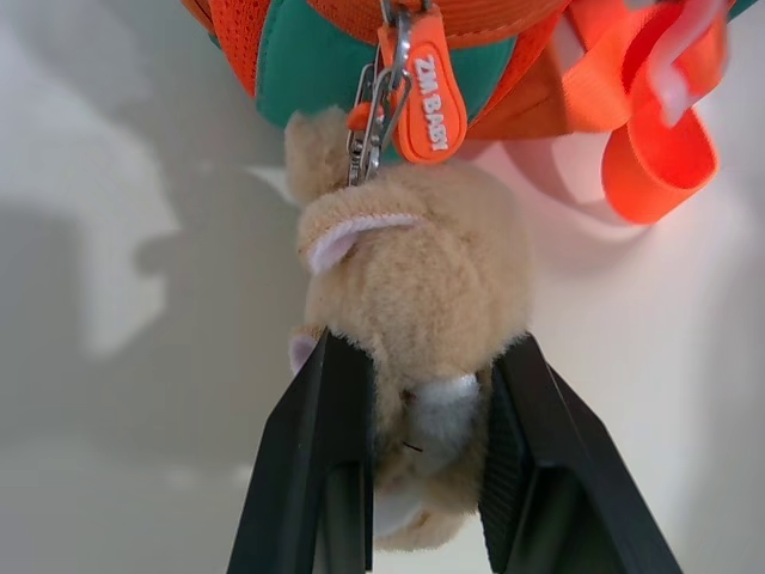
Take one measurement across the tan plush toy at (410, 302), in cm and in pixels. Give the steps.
Real size ≈ 7.1 cm
Edge pixels: (407, 164), (418, 549)
Size in pixels = √((418 − 407)² + (549 − 164)²) = 385 px
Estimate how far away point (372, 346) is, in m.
0.072
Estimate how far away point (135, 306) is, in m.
0.130
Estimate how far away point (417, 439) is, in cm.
7.5
